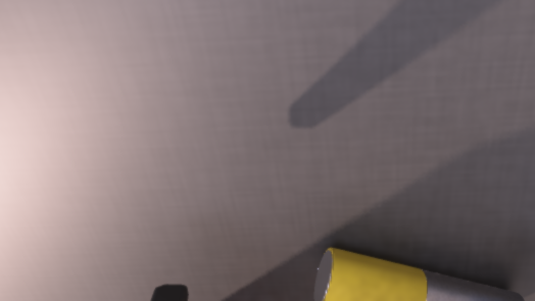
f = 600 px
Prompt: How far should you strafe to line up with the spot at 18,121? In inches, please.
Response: 2.8 in left.

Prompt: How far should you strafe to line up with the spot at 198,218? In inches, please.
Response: 1.5 in left.

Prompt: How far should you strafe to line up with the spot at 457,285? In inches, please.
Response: 0.9 in right.

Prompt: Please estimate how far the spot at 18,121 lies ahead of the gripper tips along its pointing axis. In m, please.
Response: About 0.025 m.

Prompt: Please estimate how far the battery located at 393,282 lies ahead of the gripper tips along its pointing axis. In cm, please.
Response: About 1.4 cm.

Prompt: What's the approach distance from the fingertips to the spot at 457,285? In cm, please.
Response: About 1.7 cm.

